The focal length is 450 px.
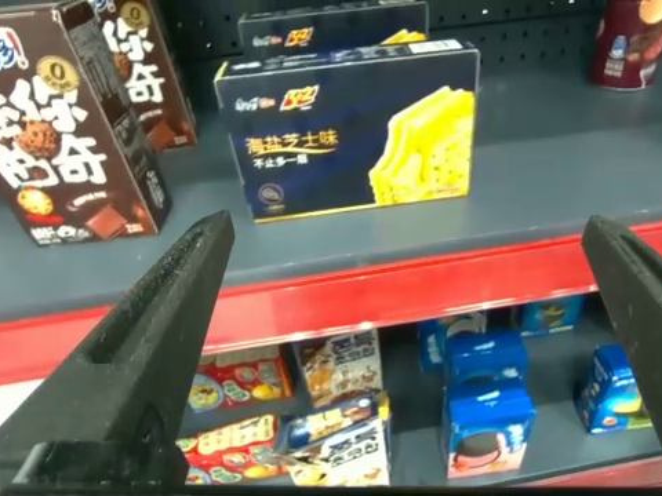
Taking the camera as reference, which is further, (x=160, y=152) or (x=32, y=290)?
(x=160, y=152)

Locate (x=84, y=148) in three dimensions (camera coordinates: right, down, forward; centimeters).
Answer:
(-15.0, -6.1, 29.7)

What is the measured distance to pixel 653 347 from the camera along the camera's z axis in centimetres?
8.8

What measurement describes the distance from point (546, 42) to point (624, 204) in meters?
0.285

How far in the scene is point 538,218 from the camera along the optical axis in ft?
1.020

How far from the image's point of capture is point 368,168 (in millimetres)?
317

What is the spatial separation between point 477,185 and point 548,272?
0.088 metres

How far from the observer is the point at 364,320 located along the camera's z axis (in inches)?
11.88

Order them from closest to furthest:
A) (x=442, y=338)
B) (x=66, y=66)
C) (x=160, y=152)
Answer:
1. (x=66, y=66)
2. (x=160, y=152)
3. (x=442, y=338)

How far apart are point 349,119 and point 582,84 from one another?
337mm

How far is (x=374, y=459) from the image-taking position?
51.4 centimetres

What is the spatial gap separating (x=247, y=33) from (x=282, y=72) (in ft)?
0.474

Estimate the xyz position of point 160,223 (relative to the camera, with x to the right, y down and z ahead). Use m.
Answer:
(-0.123, -0.017, 0.347)

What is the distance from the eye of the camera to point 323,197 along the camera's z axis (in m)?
0.329

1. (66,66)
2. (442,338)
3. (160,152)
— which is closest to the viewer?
(66,66)

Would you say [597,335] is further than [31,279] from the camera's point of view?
Yes

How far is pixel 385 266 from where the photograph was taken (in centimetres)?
29.4

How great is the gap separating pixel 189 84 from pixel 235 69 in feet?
0.800

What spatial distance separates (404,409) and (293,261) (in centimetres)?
42.8

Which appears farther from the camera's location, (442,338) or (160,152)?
(442,338)

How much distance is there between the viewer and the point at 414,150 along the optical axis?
0.312 meters

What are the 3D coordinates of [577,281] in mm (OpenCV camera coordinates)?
(171, 24, 304)

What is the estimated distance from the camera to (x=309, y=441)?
1.554 feet
